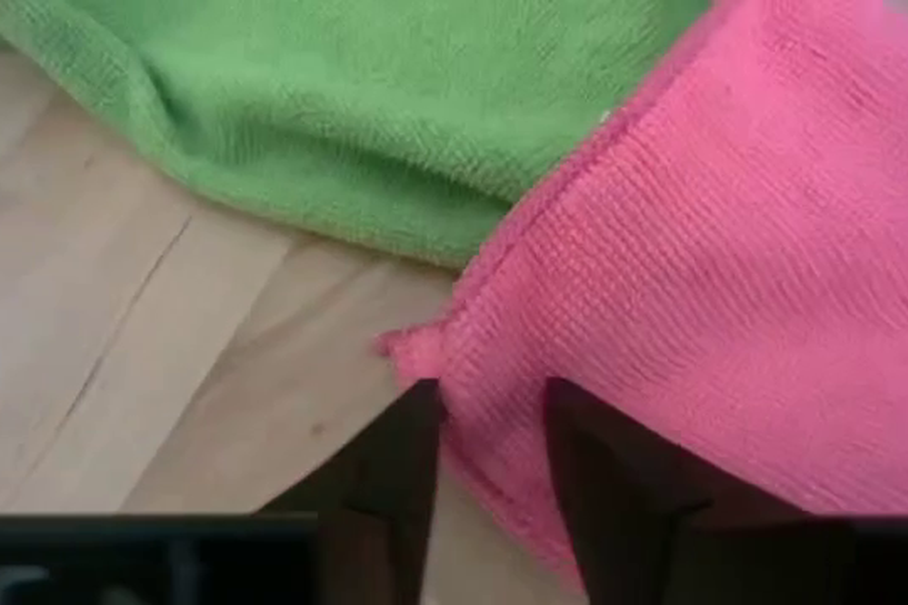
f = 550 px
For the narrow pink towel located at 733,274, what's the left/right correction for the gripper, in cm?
Roughly 4.4 cm right.
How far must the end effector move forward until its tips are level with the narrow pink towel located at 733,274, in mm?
5 mm along the approach axis.
